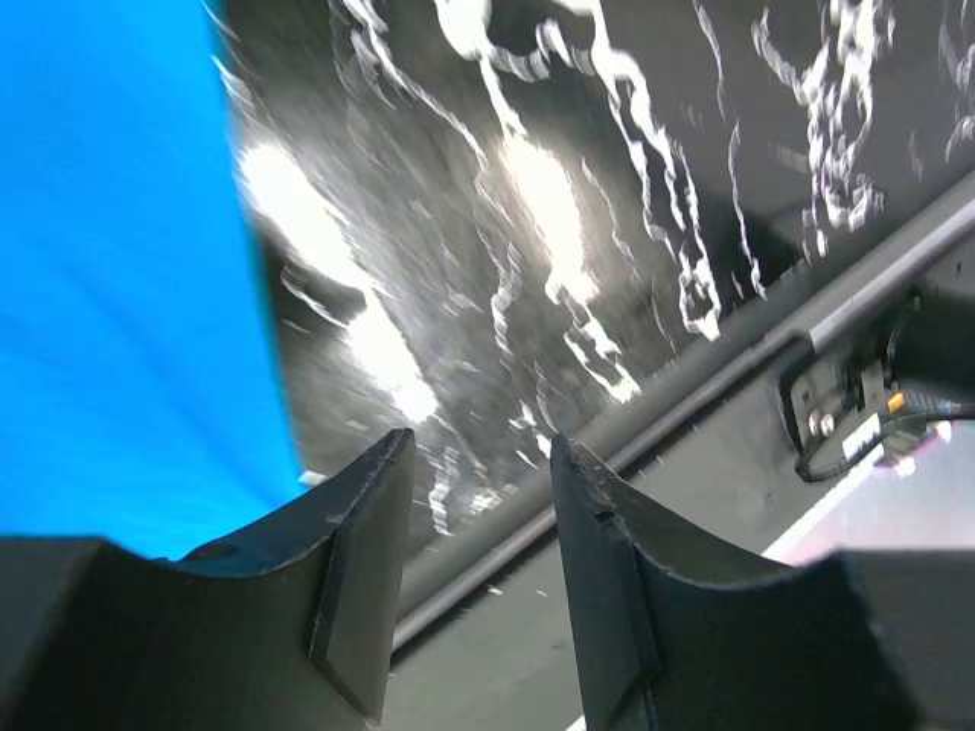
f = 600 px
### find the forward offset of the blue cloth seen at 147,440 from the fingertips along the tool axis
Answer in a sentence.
To be level with the blue cloth seen at 147,440, the gripper must still advance 2.8 centimetres.

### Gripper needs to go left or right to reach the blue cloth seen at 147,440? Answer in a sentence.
In this image, the blue cloth seen at 147,440 sits on the gripper's left.

